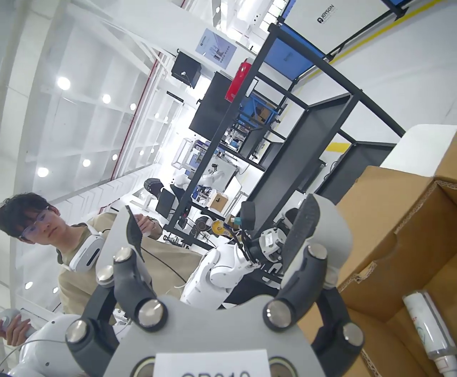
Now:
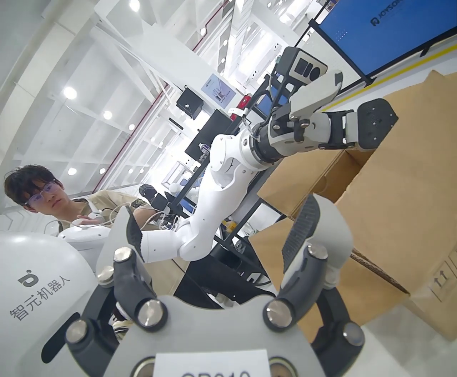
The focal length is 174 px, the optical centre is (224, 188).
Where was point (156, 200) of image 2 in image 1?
[162, 195]
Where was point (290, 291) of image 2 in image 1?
on the gripper
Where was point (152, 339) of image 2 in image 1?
on the gripper
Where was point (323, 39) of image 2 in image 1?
out of view
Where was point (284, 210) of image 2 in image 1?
hidden
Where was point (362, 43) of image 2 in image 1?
out of view
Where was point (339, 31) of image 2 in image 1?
out of view
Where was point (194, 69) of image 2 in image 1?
[187, 27]
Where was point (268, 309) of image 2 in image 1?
on the gripper
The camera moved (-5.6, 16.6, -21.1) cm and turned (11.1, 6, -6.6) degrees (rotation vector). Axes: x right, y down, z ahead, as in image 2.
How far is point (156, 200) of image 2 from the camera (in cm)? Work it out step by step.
In image 1: (162, 195)
Lens distortion: small
Without the rotation = (162, 195) rotated by (-11.1, -6, 6.6) degrees = (136, 222)
Parallax in y = 222 - 200 = 22 px
Pixels from centre = 222 - 188 = 34 px
Depth = (focal length * move down - pixels from centre * move ahead) / parallax = (174 * 16.6 - 34 * (-21.1)) / 22 = (2888.4 - (-717.4)) / 22 = 3605.8 / 22 = 163.9 cm
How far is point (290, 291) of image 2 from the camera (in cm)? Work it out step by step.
In image 1: it moves with the camera, so can't triangulate
Depth by eye ≈ 6.3 cm
